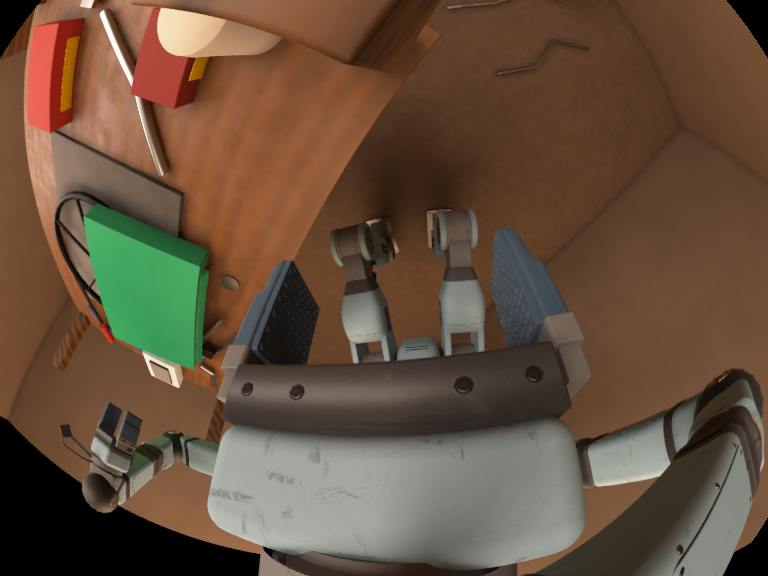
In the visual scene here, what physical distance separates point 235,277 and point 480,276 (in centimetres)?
139.3

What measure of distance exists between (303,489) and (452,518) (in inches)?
1.28

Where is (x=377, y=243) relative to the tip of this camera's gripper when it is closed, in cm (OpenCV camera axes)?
(-3.0, -15.7, 85.1)

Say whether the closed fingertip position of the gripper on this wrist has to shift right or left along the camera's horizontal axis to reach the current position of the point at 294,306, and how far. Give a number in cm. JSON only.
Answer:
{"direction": "left", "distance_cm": 4.8}

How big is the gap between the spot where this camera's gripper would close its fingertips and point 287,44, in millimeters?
317

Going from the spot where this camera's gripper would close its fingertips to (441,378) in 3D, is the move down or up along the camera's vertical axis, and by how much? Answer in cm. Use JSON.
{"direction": "down", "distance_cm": 2.9}

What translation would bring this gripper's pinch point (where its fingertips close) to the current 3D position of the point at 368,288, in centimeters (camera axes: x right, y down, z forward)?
(-5.4, 0.8, 70.9)

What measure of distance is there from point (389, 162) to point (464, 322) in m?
0.767

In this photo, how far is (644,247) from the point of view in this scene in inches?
33.84

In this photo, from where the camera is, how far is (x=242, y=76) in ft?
0.771

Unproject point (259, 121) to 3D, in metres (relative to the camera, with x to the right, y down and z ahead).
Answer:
(-0.165, -0.220, 0.283)

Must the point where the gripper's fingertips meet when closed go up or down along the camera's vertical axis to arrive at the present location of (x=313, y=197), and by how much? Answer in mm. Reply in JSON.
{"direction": "up", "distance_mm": 125}

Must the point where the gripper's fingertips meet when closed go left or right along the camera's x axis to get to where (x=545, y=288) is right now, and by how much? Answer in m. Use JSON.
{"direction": "right", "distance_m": 0.049}

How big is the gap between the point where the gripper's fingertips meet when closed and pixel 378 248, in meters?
0.865

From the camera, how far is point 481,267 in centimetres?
151.3

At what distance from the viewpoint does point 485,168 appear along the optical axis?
1.092 m

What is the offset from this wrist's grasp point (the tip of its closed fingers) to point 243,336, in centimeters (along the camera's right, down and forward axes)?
(-6.1, 2.6, -3.7)

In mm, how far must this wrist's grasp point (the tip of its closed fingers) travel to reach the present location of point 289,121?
289

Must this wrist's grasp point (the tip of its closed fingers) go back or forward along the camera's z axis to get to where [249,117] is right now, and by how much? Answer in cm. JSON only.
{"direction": "forward", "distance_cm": 14.7}

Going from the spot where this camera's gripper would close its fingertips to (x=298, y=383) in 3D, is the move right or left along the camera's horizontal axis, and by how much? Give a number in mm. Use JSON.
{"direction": "left", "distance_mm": 29}
